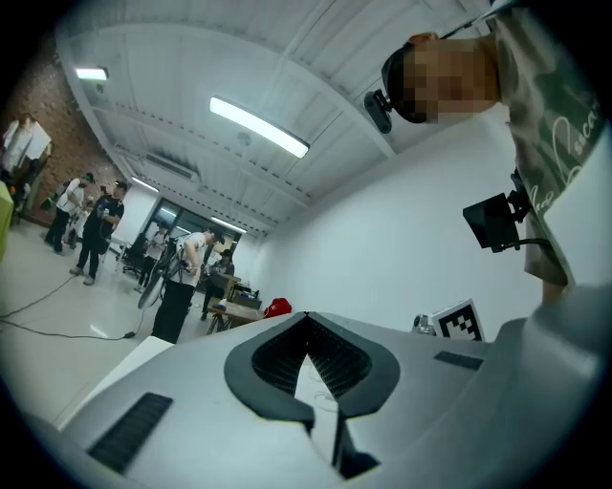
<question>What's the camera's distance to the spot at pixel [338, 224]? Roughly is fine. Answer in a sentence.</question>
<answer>Its depth is about 1.8m.</answer>
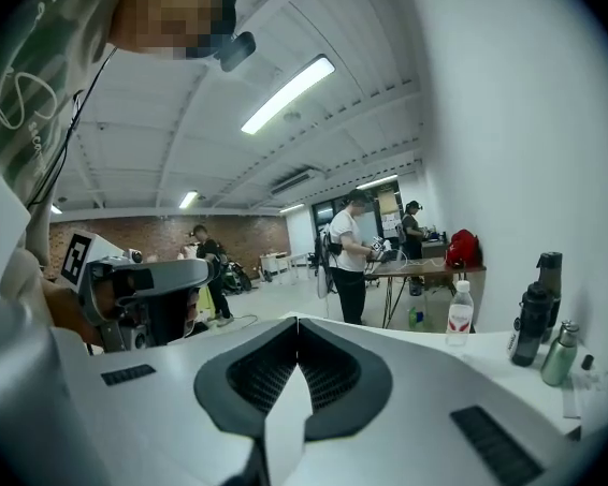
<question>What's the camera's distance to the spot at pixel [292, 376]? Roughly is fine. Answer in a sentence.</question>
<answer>Its depth is about 0.4m.</answer>
